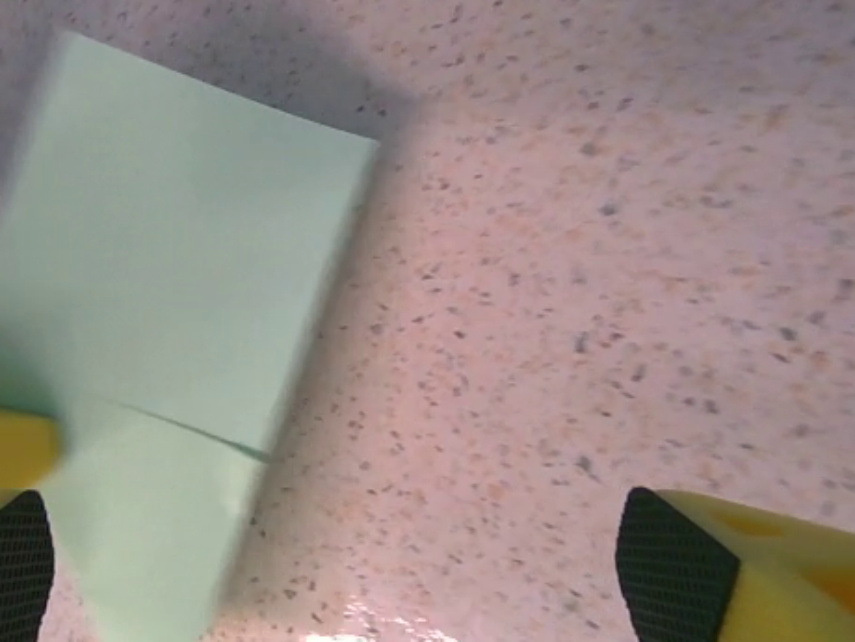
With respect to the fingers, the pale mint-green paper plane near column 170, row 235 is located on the left.
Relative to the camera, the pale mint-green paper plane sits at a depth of 0.209 meters.
